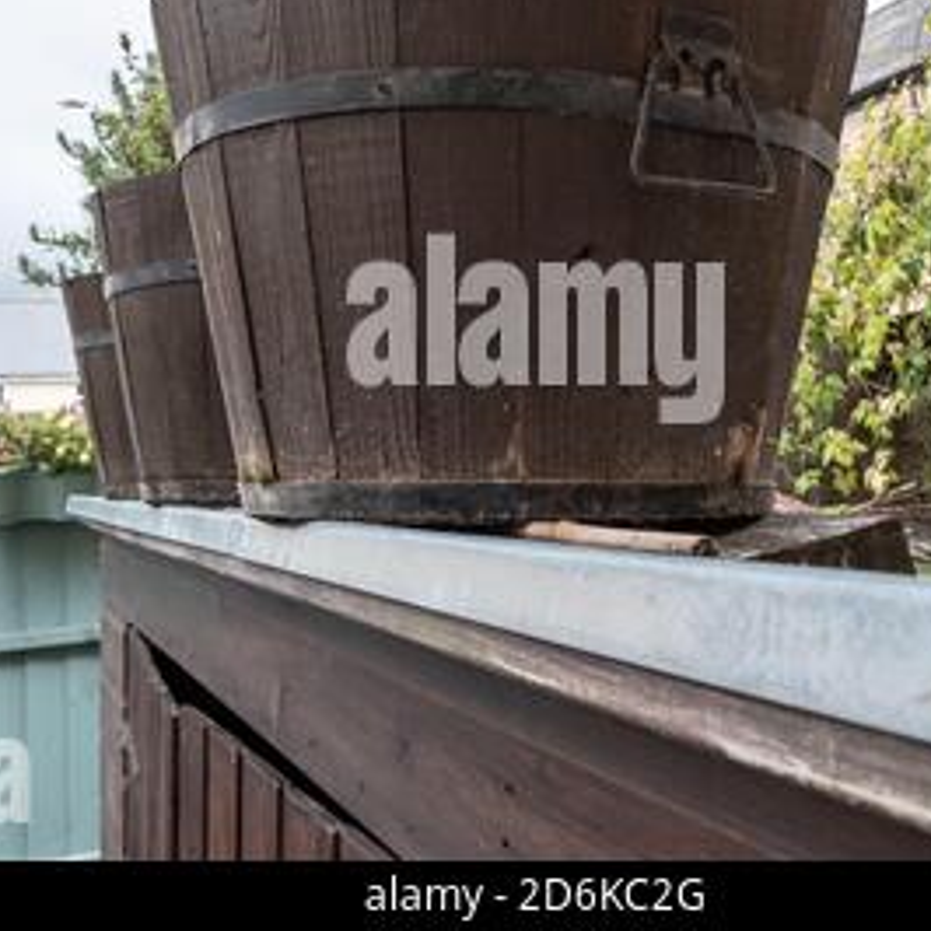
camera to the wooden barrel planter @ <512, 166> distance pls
768 millimeters
